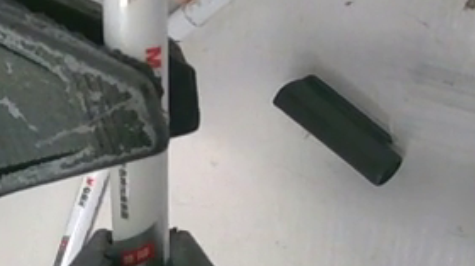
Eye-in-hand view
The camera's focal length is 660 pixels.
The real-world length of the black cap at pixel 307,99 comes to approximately 4 centimetres.
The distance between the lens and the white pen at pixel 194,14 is 23 centimetres.
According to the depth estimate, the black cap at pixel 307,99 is 20 centimetres from the camera.
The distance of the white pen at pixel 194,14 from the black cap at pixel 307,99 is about 5 centimetres.
